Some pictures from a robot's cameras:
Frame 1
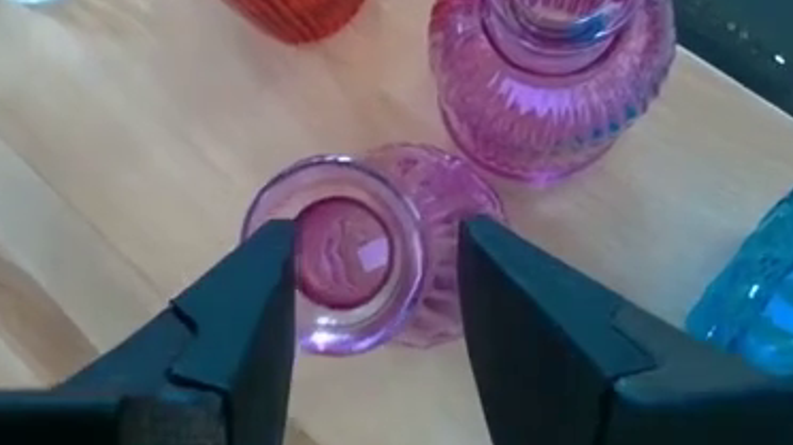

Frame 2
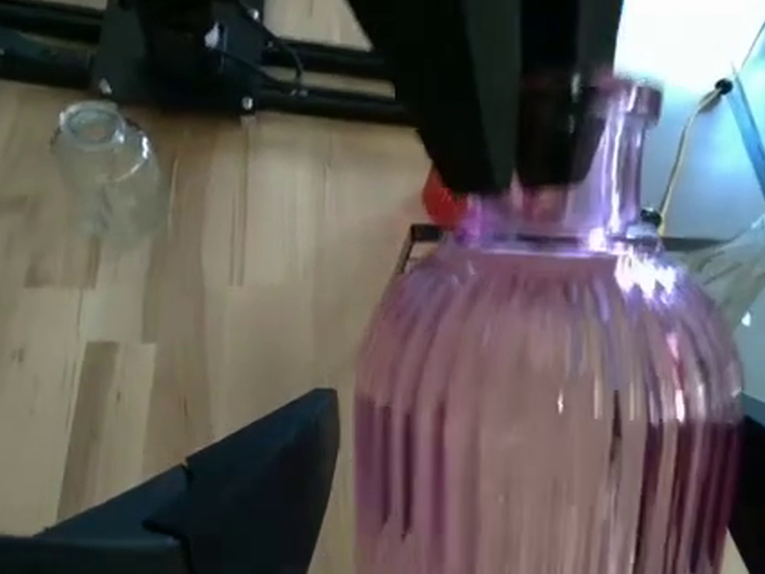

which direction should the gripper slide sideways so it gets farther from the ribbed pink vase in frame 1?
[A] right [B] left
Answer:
[B] left
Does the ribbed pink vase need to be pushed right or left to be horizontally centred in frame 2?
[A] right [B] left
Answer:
[B] left
